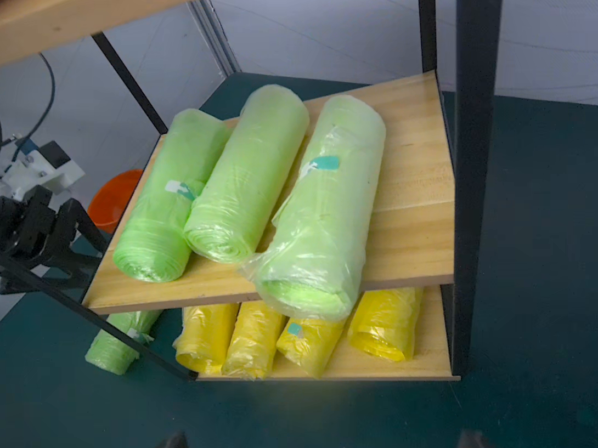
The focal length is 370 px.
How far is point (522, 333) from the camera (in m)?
0.357
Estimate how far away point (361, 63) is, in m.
0.650
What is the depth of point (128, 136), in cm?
73.7
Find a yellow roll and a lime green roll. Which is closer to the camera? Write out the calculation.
Yellow roll: at (200, 345), depth: about 38.8 cm
Lime green roll: at (306, 276), depth: about 19.6 cm
Comparison: 19.6 < 38.8
Answer: lime green roll
